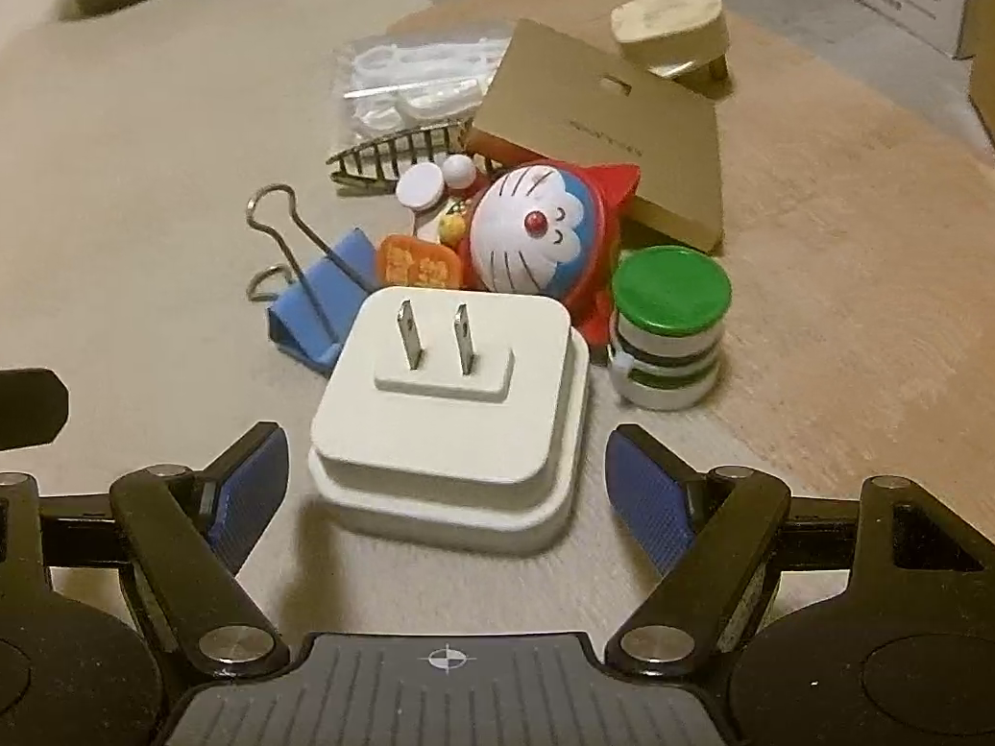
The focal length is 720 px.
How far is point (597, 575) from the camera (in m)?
0.151
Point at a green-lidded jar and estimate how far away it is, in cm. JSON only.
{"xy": [669, 326], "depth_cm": 16.3}
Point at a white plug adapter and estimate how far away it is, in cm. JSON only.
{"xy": [448, 427], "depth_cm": 15.5}
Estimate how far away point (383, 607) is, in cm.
15.2
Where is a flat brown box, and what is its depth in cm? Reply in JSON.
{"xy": [602, 130], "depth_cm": 23.2}
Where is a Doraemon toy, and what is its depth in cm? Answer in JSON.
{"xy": [540, 230], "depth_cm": 18.0}
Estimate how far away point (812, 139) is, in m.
0.256
